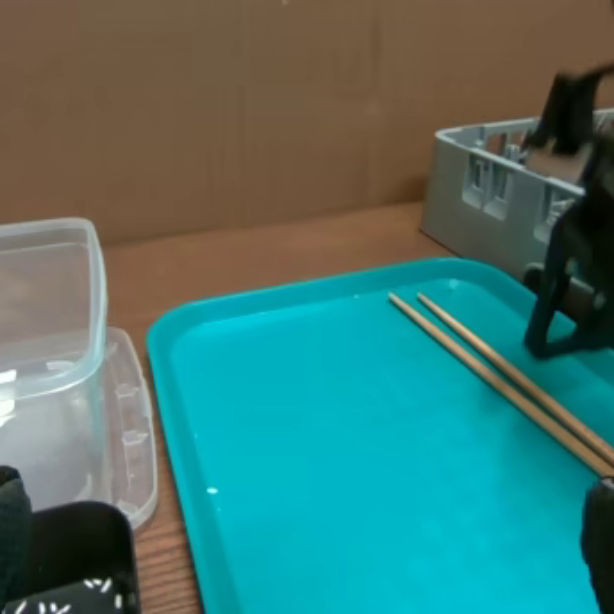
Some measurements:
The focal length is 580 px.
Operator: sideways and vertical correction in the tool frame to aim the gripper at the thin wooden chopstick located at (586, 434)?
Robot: 0.165 meters right; 0.152 meters down
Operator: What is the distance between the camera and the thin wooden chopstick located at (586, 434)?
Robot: 0.341 meters
